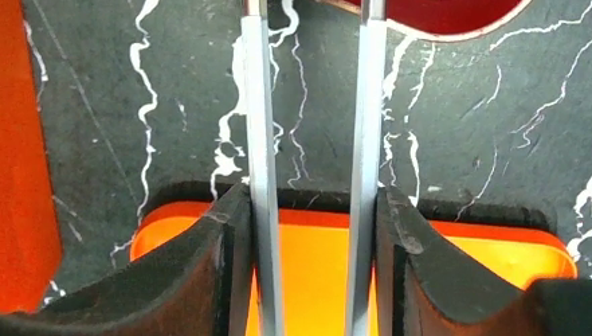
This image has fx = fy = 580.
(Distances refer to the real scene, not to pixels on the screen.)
Prompt: what is distance between the point at (565, 153) and the point at (526, 54)
No need to be exact.
Response: approximately 49mm

Prompt: Which is more close to camera, the point at (204, 335) or the point at (490, 129)?
Response: the point at (204, 335)

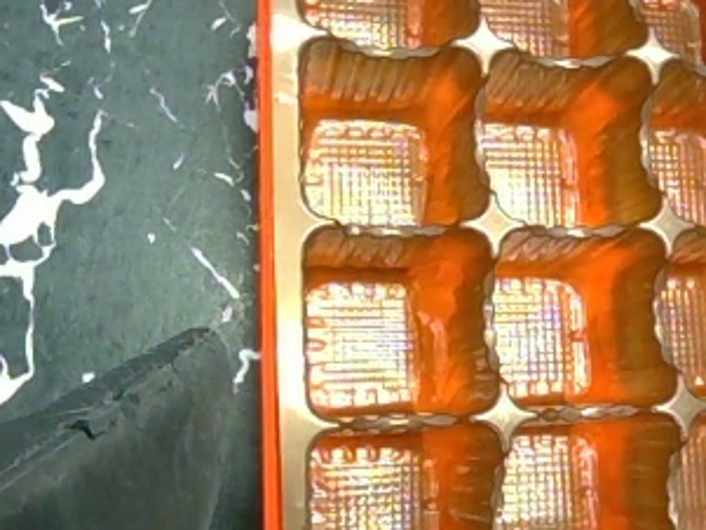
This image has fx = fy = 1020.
Prompt: what is distance between the point at (463, 301) and the point at (45, 284)
No need to be exact.
Response: approximately 109mm

